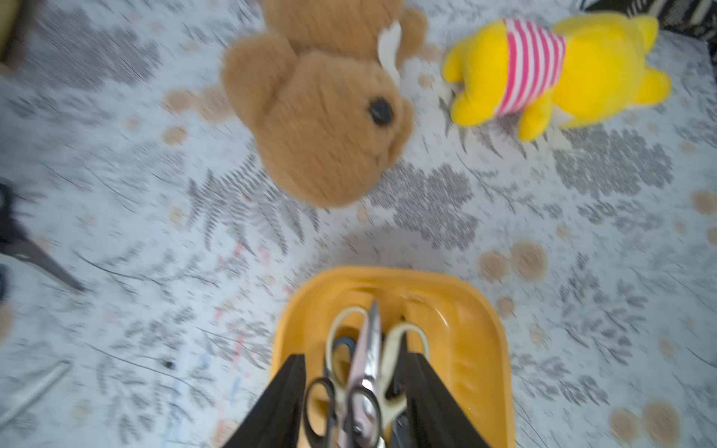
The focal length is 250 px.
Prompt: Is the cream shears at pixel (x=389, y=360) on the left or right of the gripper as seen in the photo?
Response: Right.

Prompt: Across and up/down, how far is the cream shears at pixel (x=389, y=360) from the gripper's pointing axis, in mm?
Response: Right: 26 mm and down: 91 mm.

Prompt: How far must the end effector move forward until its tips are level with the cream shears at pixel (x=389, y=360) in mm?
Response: 70 mm.

